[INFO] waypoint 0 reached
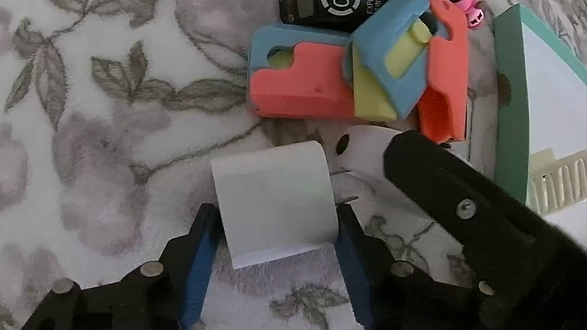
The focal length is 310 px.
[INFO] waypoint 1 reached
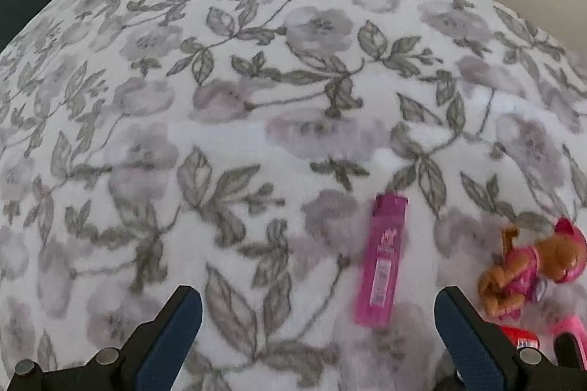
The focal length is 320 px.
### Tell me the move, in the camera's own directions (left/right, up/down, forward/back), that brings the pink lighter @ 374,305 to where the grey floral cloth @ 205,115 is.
Left: 11.7 centimeters, up: 12.4 centimeters, forward: 5.7 centimeters

